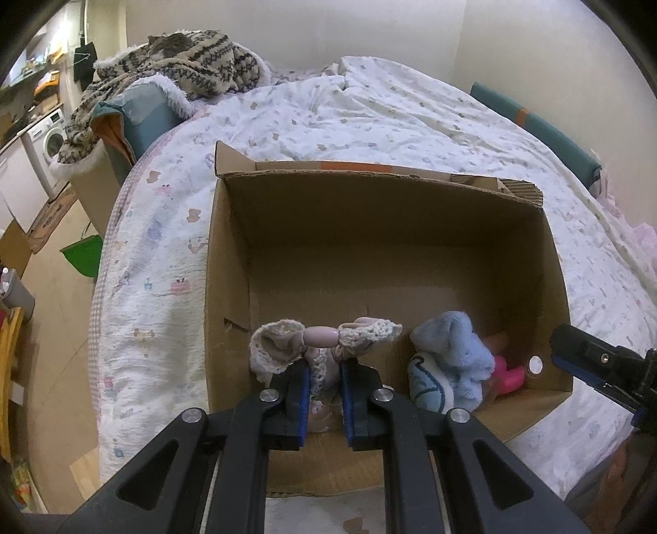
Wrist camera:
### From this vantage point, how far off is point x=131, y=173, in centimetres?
30

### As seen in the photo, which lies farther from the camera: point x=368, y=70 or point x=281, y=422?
point x=368, y=70

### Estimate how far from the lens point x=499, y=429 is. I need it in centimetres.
12

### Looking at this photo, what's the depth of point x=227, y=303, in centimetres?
15

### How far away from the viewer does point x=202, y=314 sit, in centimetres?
23

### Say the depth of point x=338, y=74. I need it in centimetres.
93

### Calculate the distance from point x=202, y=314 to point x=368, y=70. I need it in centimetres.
132

